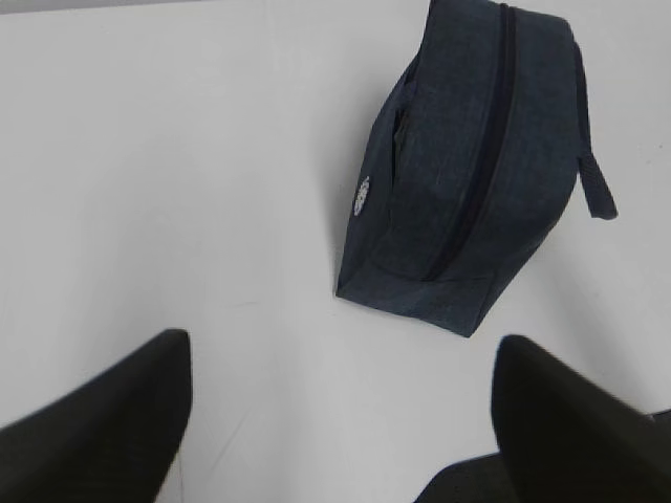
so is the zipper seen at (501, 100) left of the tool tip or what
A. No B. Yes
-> A.
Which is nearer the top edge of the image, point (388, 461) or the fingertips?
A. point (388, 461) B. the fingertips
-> B.
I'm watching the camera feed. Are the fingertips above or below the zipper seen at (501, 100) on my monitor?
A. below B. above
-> A.
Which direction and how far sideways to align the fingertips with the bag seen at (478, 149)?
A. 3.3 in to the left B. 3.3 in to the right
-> B.
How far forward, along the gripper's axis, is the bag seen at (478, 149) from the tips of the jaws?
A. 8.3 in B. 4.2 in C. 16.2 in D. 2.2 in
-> A.
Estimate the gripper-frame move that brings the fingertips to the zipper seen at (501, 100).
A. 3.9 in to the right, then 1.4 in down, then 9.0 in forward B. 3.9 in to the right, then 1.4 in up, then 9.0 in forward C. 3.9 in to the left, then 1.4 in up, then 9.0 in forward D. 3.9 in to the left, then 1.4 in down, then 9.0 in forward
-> B.
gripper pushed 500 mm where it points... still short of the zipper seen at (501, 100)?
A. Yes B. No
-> B.
